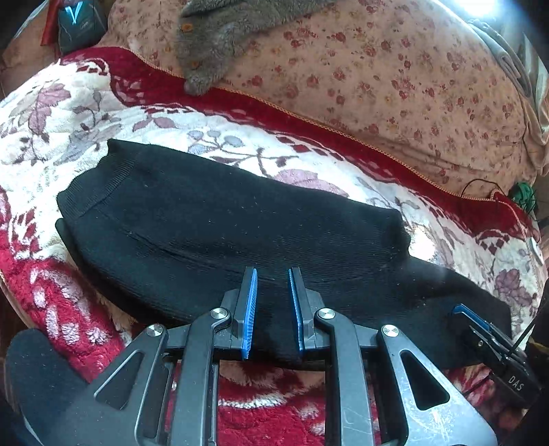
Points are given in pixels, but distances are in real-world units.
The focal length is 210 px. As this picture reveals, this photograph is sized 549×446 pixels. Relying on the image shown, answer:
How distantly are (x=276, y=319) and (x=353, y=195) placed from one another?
195 mm

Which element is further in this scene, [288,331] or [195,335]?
[288,331]

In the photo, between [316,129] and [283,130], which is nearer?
[283,130]

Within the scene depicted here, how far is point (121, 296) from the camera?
0.10 meters

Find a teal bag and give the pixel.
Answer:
(77, 24)

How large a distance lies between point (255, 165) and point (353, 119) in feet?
0.90

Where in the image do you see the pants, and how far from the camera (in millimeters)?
(219, 233), 139 millimeters

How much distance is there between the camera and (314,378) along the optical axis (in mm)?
126

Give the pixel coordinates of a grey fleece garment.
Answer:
(213, 37)

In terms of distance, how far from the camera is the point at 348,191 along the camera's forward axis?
0.842 ft

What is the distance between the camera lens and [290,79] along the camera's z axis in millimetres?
352

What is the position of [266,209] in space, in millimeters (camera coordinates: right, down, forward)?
(-4, -11, 161)

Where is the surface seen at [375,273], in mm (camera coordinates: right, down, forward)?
(82, 39, 150)

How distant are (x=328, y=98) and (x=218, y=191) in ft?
1.13

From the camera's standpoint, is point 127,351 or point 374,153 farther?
point 374,153

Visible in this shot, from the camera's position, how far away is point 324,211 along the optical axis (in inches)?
6.81

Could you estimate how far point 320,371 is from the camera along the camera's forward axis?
5.12 inches

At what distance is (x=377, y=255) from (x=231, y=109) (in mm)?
344

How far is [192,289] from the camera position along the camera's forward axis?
11.2cm

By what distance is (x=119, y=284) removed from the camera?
9.6cm

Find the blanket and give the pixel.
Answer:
[61,113]

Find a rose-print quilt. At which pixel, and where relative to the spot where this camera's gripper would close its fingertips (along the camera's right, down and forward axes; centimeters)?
[377, 79], offset (22.9, -34.8, 20.3)
